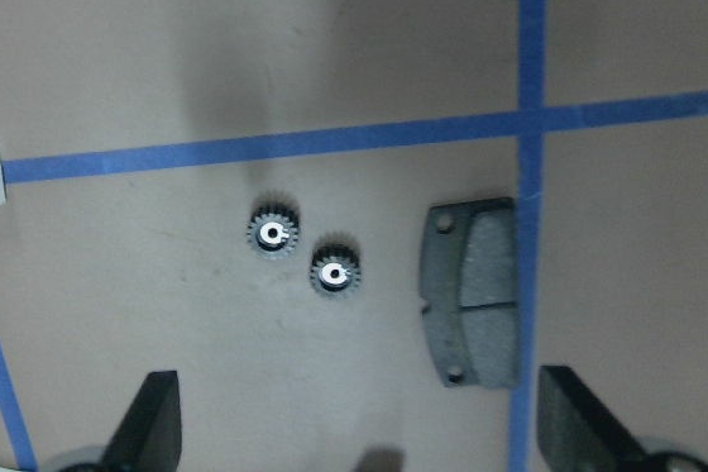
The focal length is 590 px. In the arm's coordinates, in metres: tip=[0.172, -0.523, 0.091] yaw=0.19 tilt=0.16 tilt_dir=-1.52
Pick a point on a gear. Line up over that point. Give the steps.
Gear: pixel (273, 232)
Going straight down, the gripper lands at: (344, 250)
Gap right in the picture: about -0.029 m
Gap up in the picture: about 0.009 m
Picture right, in the arm's axes = (cos(yaw), sin(yaw)) = (cos(0.19), sin(0.19)) = (0.982, 0.189)
Picture up, in the arm's axes = (-sin(yaw), cos(yaw)) = (-0.189, 0.982)
Move = gap right * picture right + gap up * picture up = -0.029 * (0.982, 0.189) + 0.009 * (-0.189, 0.982) = (-0.030, 0.003) m
Goal = tip + move = (0.172, -0.523) + (-0.030, 0.003) = (0.142, -0.520) m
Length of the move = sqrt((-0.030)^2 + 0.003^2) = 0.030 m
Lined up before the move (within 0.02 m)? 0.030 >= 0.02, so no
